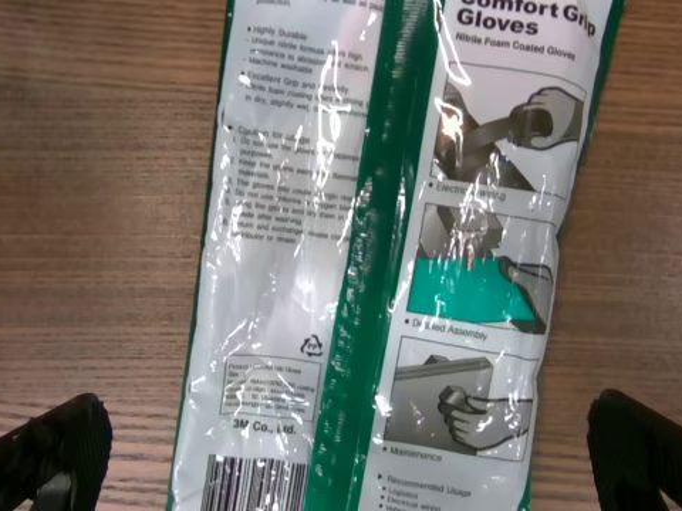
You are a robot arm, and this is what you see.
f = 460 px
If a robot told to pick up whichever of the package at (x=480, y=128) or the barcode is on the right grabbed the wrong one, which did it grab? the barcode
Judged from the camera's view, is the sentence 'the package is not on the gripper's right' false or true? false
